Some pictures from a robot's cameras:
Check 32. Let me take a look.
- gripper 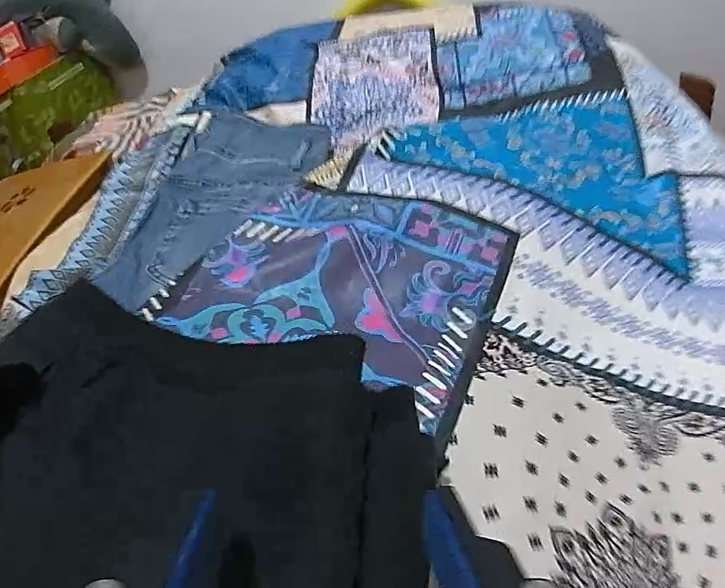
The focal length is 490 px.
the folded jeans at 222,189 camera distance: 0.505 metres
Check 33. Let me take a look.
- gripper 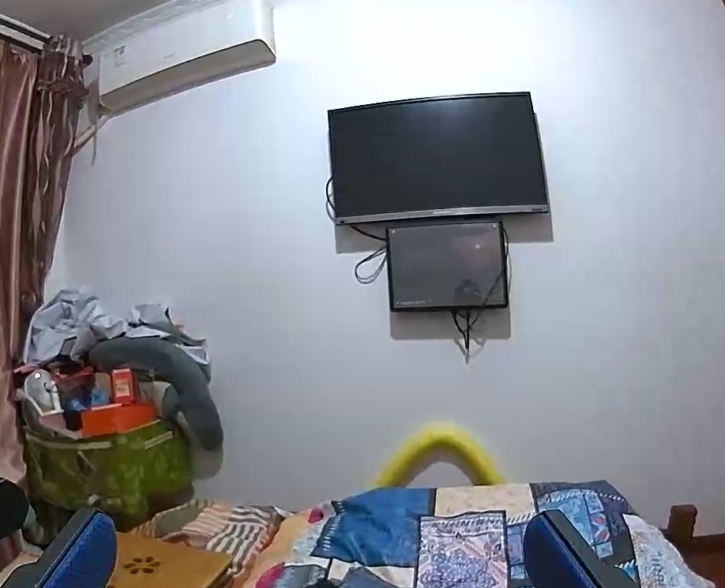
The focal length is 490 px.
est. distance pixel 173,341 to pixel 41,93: 1.389 metres
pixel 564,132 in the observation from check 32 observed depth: 0.464 metres
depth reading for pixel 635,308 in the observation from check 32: 0.293 metres
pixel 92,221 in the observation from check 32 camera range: 0.525 metres
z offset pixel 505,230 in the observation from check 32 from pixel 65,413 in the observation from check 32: 0.158 metres
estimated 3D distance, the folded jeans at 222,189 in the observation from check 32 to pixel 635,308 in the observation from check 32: 0.412 metres
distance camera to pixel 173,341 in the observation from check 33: 1.748 metres
